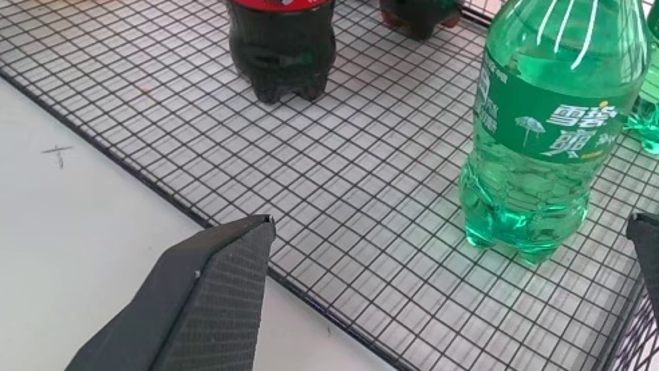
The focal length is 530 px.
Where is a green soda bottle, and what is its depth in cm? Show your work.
Position in the image: (560, 86)
Opposite edges: (487, 38), (639, 89)
Span in the image = sqrt((639 - 487)**2 + (89 - 38)**2) = 160 px
Actual span ~ 6.1 cm
Distance from the camera = focal length * actual span / span in the image = 530 * 6.1 / 160 = 20.2 cm
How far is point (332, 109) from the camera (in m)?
0.329
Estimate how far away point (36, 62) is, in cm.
32.3
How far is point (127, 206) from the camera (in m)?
0.260
